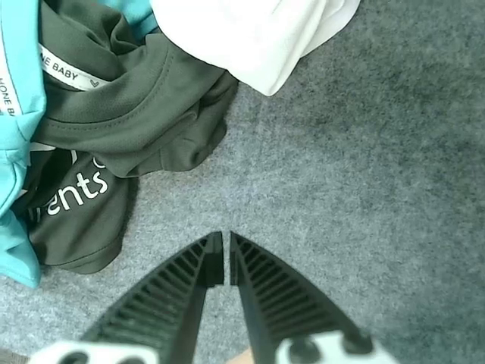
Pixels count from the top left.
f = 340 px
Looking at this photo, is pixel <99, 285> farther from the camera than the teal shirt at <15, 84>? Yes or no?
yes

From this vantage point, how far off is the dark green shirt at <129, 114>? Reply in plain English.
The dark green shirt at <129, 114> has a depth from the camera of 19.8 cm.

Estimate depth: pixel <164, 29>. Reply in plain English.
The range from the camera to pixel <164, 29> is 18.2 cm.

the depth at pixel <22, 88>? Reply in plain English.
Pixel <22, 88> lies at roughly 17.4 cm from the camera.

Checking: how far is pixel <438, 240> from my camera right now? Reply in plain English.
From where the picture was taken, pixel <438, 240> is about 23.3 cm away.

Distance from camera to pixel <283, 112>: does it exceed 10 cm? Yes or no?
yes

